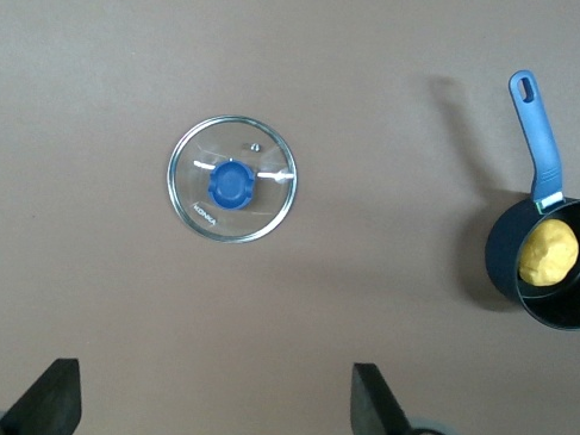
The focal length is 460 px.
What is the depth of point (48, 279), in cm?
65.0
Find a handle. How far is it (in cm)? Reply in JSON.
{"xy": [523, 87], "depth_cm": 52.8}
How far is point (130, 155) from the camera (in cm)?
62.1
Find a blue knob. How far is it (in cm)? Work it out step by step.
Pixel: (232, 179)
Opposite edges: (231, 161), (231, 209)
Size in pixels = 209 - 161 = 48 px
Physical size: about 5.9 cm
Distance = focal length * physical size / size in pixels = 460 * 5.9 / 48 = 56.5 cm
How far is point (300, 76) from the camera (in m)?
0.606
